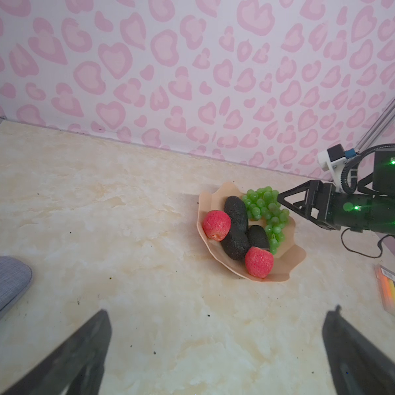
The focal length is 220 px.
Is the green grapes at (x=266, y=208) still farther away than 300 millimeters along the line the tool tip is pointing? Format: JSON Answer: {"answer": true}
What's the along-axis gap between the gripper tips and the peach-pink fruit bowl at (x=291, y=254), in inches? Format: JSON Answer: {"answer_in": 12.5}
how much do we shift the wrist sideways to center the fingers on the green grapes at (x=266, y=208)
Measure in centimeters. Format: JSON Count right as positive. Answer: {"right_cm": 12.6}
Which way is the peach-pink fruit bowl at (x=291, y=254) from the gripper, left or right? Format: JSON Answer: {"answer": "right"}
